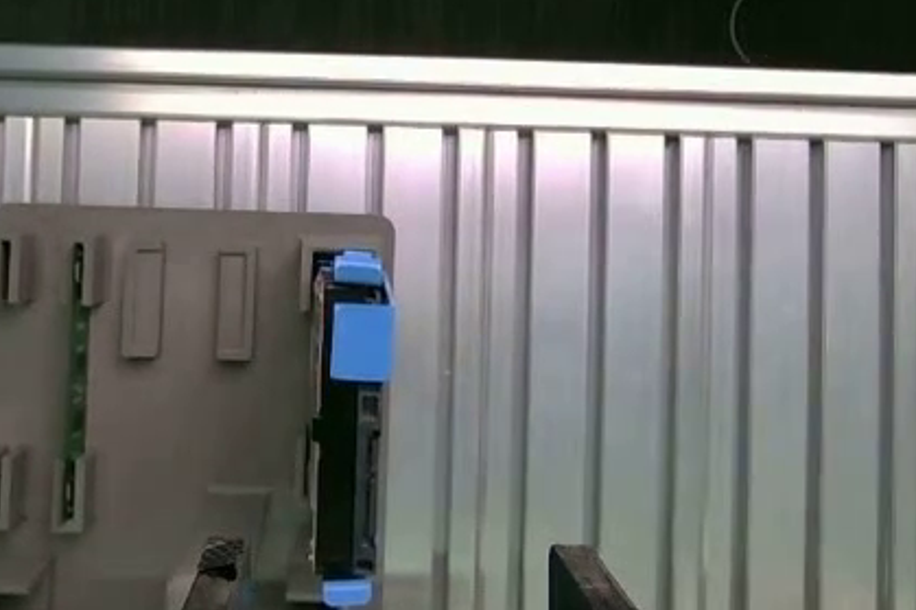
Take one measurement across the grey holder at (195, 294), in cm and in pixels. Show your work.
Actual size ≈ 18.7 cm
Opposite edges: (176, 581), (191, 210)
Apparent size = √((191 - 176)² + (581 - 210)²) = 371 px
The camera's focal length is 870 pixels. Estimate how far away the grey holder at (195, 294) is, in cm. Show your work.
Distance = focal length × actual size / apparent size = 870 × 18.7 / 371 = 43.9 cm
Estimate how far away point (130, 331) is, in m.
0.43
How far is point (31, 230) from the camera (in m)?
0.44
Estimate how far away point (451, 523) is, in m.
0.45
